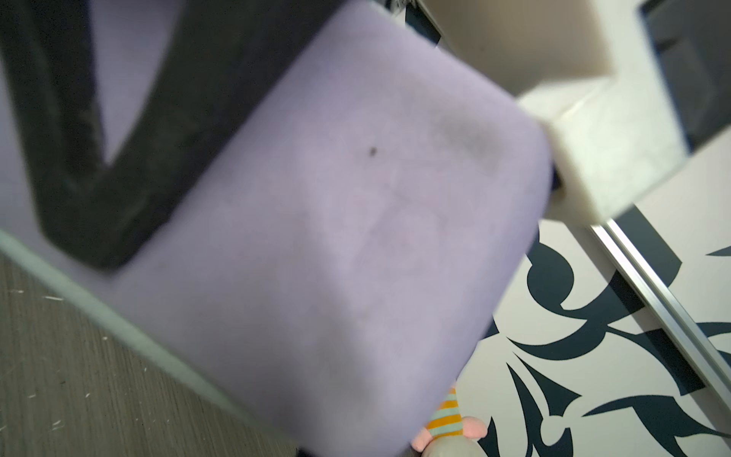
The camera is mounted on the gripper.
camera distance difference the point at (156,374) vs the point at (59,374) (millimeters) = 38
the point at (592,281) z-depth (millimeters) = 446
the point at (511,325) distance from lens (millimeters) = 504
camera depth of the point at (609,263) (millimeters) = 438
